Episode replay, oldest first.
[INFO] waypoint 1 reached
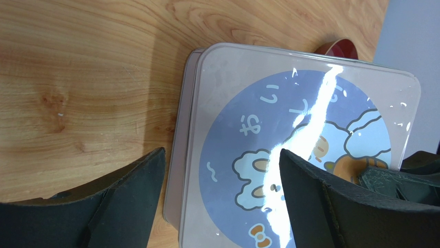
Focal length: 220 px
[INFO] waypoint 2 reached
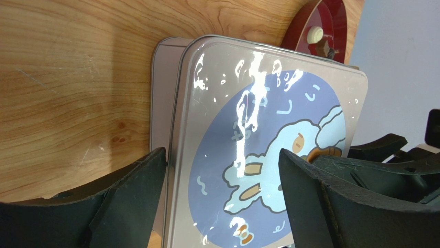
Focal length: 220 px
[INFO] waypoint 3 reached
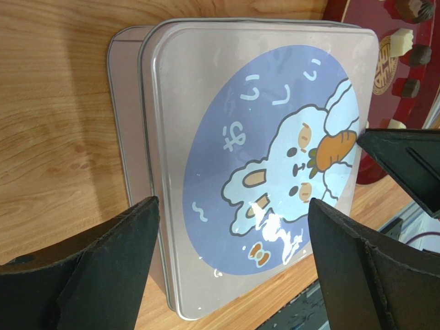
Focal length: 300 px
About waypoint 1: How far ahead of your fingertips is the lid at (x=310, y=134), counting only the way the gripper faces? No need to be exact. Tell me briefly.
Roughly 30 mm.
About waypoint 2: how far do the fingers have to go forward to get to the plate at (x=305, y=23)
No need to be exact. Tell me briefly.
Approximately 216 mm.
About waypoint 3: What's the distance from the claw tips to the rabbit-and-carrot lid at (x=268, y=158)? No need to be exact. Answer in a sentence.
The rabbit-and-carrot lid at (x=268, y=158) is 52 mm away.
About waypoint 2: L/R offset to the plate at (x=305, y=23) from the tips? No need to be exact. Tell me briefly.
Roughly 109 mm right.
